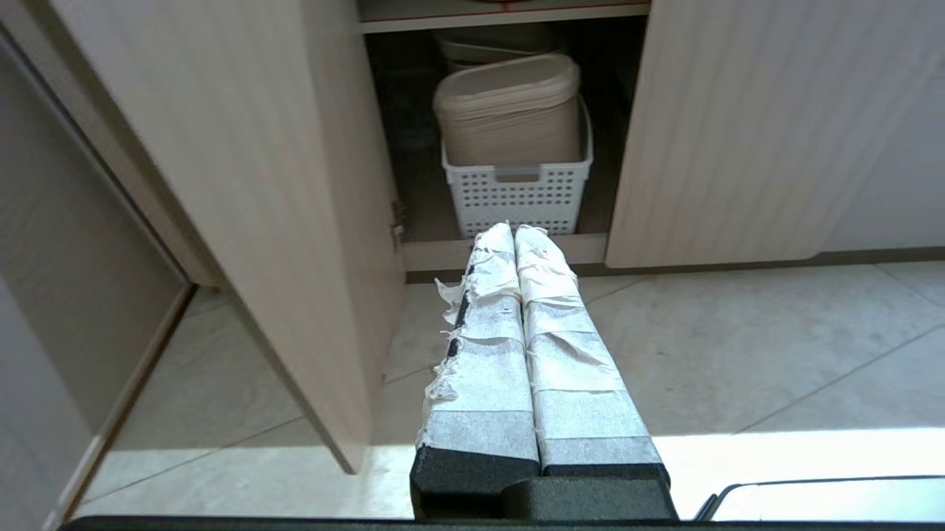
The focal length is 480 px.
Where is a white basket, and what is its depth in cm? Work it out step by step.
Location: (516, 195)
Endpoints: (453, 203), (590, 165)
Size in pixels = √((590 - 453)² + (203 - 165)²) = 142 px
Physical size ≈ 24.9 cm
Depth = focal length · physical size / size in pixels = 480 · 24.9 / 142 = 84.2 cm
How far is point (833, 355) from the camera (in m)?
0.811
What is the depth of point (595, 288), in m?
0.960
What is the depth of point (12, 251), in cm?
62.9
